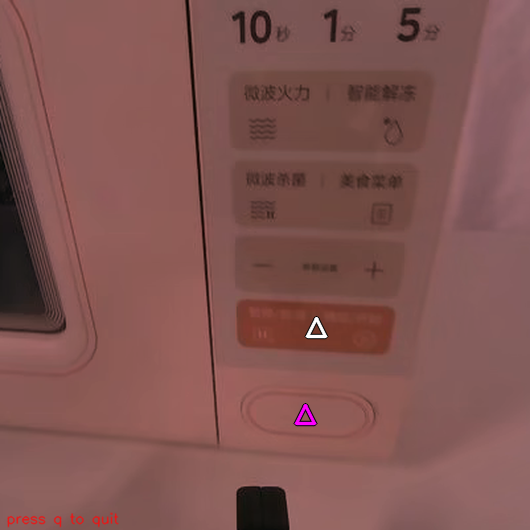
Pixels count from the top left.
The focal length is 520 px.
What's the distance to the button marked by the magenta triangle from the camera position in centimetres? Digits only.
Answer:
22.5
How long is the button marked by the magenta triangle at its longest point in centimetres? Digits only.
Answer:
5.6
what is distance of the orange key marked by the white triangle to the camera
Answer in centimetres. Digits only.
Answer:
19.7
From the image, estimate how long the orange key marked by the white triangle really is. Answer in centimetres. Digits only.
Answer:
5.8
